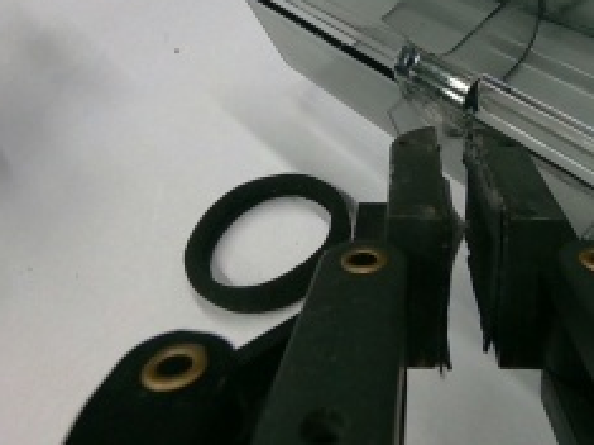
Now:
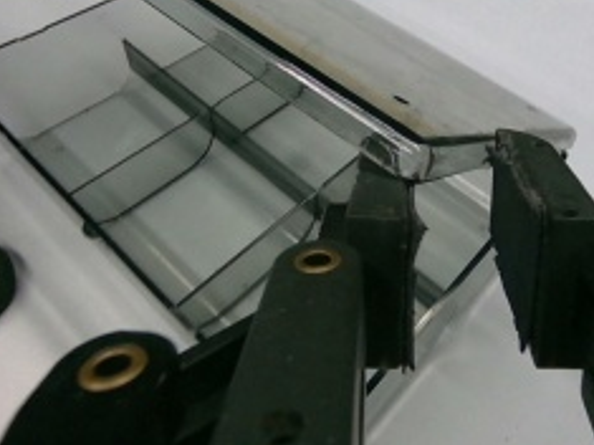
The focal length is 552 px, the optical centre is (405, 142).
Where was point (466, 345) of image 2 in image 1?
out of view
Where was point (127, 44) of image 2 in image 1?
out of view
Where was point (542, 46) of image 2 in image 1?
out of view
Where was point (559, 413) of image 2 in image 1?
out of view
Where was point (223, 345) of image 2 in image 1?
on the gripper
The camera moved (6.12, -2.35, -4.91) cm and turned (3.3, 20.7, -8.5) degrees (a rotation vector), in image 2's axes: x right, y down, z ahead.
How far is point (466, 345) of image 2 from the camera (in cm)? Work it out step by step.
In image 1: out of view, so can't triangulate
Depth ≈ 18.8 cm
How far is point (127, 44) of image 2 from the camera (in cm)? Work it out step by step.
In image 1: out of view, so can't triangulate
Depth ≈ 23.4 cm
